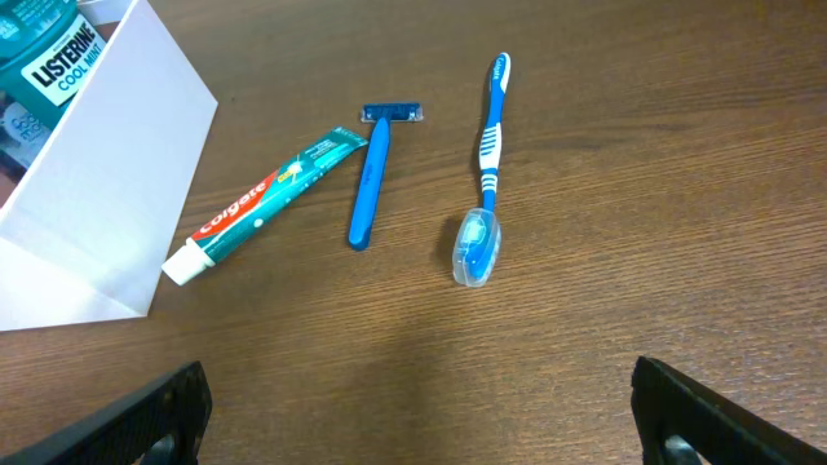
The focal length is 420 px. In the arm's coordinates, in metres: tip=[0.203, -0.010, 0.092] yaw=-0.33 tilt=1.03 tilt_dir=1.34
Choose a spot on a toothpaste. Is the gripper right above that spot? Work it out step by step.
Toothpaste: pixel (242, 218)
Spot straight below the gripper: (450, 445)
Offset right in the image ≈ -0.116 m
Offset up in the image ≈ 0.120 m
Image right, in the arm's axes = (cos(yaw), sin(yaw)) = (cos(-0.33), sin(-0.33)) = (0.946, -0.324)
Image up, in the arm's axes = (-sin(yaw), cos(yaw)) = (0.324, 0.946)
Move = offset right * image right + offset up * image up = -0.116 * (0.946, -0.324) + 0.120 * (0.324, 0.946) = (-0.071, 0.151) m
New position = tip + move = (0.203, -0.010) + (-0.071, 0.151) = (0.132, 0.141) m
Distance to move = sqrt((-0.071)^2 + 0.151^2) = 0.167 m
Lined up (within 0.02 m)? 0.167 >= 0.02, so no
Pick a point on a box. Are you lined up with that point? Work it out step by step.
Box: pixel (91, 212)
Spot straight below the gripper: (450, 445)
Offset right in the image ≈ -0.173 m
Offset up in the image ≈ 0.101 m
Image right, in the arm's axes = (cos(yaw), sin(yaw)) = (cos(-0.33), sin(-0.33)) = (0.946, -0.324)
Image up, in the arm's axes = (-sin(yaw), cos(yaw)) = (0.324, 0.946)
Move = offset right * image right + offset up * image up = -0.173 * (0.946, -0.324) + 0.101 * (0.324, 0.946) = (-0.131, 0.152) m
New position = tip + move = (0.203, -0.010) + (-0.131, 0.152) = (0.072, 0.142) m
Distance to move = sqrt((-0.131)^2 + 0.152^2) = 0.201 m
Lined up (within 0.02 m)? 0.201 >= 0.02, so no
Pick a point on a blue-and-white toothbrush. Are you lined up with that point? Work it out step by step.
Blue-and-white toothbrush: pixel (474, 249)
Spot straight below the gripper: (450, 445)
Offset right in the image ≈ 0.018 m
Offset up in the image ≈ 0.083 m
Image right, in the arm's axes = (cos(yaw), sin(yaw)) = (cos(-0.33), sin(-0.33)) = (0.946, -0.324)
Image up, in the arm's axes = (-sin(yaw), cos(yaw)) = (0.324, 0.946)
Move = offset right * image right + offset up * image up = 0.018 * (0.946, -0.324) + 0.083 * (0.324, 0.946) = (0.044, 0.073) m
New position = tip + move = (0.203, -0.010) + (0.044, 0.073) = (0.247, 0.063) m
Distance to move = sqrt(0.044^2 + 0.073^2) = 0.085 m
Lined up (within 0.02 m)? 0.085 >= 0.02, so no
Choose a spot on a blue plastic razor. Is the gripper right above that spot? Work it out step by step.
Blue plastic razor: pixel (380, 114)
Spot straight below the gripper: (450, 445)
Offset right in the image ≈ -0.039 m
Offset up in the image ≈ 0.209 m
Image right, in the arm's axes = (cos(yaw), sin(yaw)) = (cos(-0.33), sin(-0.33)) = (0.946, -0.324)
Image up, in the arm's axes = (-sin(yaw), cos(yaw)) = (0.324, 0.946)
Move = offset right * image right + offset up * image up = -0.039 * (0.946, -0.324) + 0.209 * (0.324, 0.946) = (0.031, 0.210) m
New position = tip + move = (0.203, -0.010) + (0.031, 0.210) = (0.234, 0.200) m
Distance to move = sqrt(0.031^2 + 0.210^2) = 0.212 m
Lined up (within 0.02 m)? 0.212 >= 0.02, so no
